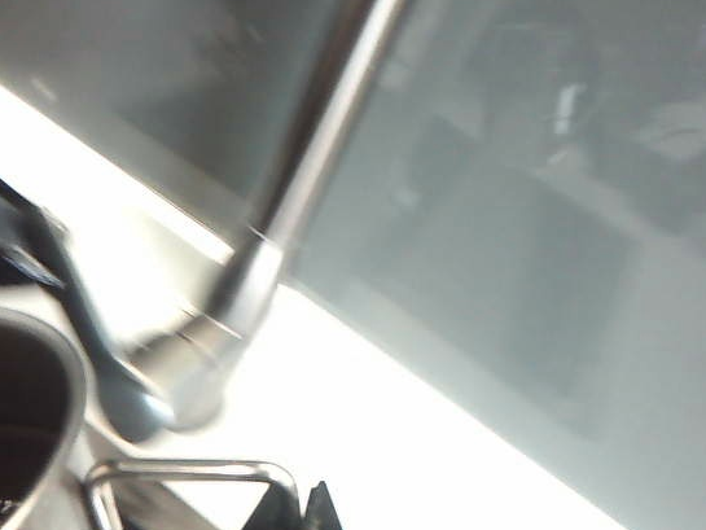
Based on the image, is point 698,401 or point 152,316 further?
point 152,316

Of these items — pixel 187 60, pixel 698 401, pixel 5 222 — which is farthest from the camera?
pixel 187 60

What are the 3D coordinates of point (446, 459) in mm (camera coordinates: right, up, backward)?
(56, -116, -350)

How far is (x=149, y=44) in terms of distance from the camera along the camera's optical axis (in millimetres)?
334

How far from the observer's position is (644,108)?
24.4 cm

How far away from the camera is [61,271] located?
0.738 ft

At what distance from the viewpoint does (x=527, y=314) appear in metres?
0.31

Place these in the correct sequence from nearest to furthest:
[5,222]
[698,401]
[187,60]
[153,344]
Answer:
[5,222] < [153,344] < [698,401] < [187,60]

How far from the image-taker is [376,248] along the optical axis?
13.04 inches

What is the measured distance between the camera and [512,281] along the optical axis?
0.998 ft

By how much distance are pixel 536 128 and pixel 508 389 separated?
0.15 m

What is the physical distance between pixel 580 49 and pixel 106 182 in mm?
290

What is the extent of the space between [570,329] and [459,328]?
0.194 feet

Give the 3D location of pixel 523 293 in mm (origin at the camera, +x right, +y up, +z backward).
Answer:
(89, -15, -304)

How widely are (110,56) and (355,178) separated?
16.4cm

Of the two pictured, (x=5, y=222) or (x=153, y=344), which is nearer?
(x=5, y=222)

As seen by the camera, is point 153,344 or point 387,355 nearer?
point 153,344

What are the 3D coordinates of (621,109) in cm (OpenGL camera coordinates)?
(11.2, 6.5, -24.8)

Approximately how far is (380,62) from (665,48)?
0.371 ft

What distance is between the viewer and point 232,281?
0.27m

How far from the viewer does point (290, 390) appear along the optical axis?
0.38 m

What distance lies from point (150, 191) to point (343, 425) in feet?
0.65

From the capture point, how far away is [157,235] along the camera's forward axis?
372 millimetres
